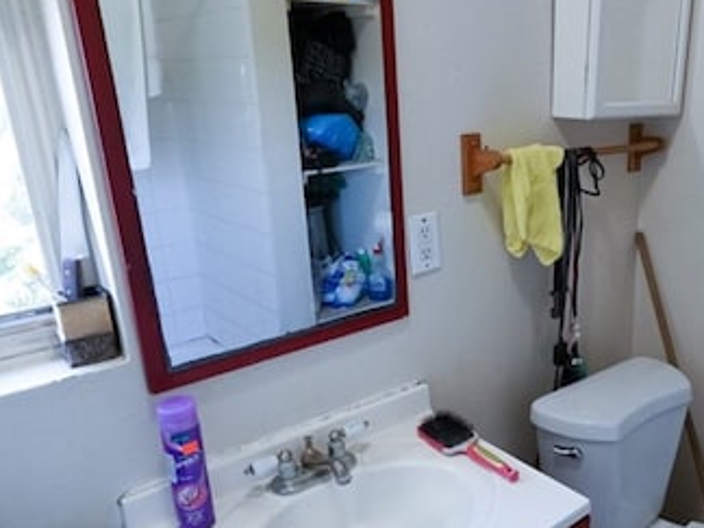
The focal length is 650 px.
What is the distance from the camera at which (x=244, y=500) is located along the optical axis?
121cm

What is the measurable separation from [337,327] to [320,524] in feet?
1.22

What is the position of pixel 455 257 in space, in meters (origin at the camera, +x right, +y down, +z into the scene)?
(0.24, -0.01, 1.45)

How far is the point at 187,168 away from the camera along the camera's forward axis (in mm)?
1146

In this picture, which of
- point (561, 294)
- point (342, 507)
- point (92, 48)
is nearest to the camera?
point (92, 48)

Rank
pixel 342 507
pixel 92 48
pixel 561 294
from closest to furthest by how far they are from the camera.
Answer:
pixel 92 48 < pixel 342 507 < pixel 561 294

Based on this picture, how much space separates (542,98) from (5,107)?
3.37 feet

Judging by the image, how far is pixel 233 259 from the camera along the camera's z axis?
3.95 ft

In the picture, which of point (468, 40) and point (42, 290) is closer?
point (42, 290)

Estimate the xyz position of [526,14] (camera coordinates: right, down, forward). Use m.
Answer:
(0.39, -0.55, 1.42)

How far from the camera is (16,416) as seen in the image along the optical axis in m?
1.03

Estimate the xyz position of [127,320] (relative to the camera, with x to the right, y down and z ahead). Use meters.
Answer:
(-0.34, 0.09, 1.11)

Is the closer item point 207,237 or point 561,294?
point 207,237

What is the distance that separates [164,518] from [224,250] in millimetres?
467

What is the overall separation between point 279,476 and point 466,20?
3.19ft

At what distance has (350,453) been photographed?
1.29 m

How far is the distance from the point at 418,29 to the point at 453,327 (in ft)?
2.07

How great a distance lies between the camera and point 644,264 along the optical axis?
178 cm

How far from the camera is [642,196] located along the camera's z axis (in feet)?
5.80

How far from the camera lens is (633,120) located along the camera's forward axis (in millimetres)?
1684

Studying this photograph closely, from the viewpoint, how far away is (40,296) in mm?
1160

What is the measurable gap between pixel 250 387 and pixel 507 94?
825 millimetres

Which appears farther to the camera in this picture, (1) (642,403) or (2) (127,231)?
(1) (642,403)
